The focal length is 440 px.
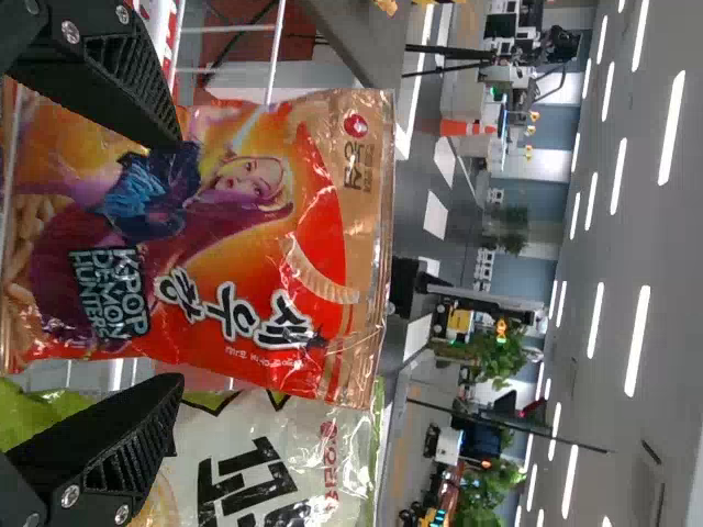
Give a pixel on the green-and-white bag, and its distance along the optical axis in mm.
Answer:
(247,450), 226 mm

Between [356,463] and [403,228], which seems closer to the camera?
[356,463]

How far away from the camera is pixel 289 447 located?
0.229 meters

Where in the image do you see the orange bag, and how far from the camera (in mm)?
(253, 253), 207 mm

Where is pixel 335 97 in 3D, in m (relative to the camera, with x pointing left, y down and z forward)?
(0.011, -0.087, 0.228)

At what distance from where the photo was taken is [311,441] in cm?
23.1

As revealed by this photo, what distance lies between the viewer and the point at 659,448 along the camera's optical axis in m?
3.718

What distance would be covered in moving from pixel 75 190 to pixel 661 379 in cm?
479.7

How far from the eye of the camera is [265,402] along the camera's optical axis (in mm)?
238

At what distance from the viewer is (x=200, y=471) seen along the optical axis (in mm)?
220

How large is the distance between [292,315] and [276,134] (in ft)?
0.300

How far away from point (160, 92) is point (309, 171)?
0.085 metres

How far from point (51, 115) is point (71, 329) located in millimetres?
110

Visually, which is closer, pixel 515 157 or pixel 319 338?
pixel 319 338

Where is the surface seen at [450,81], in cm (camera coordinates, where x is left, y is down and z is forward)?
(-125.0, -238.0, 570.7)

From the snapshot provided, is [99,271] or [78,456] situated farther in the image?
[99,271]

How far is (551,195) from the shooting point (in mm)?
7484

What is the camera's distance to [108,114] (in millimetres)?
130

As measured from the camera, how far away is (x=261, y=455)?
0.226 meters
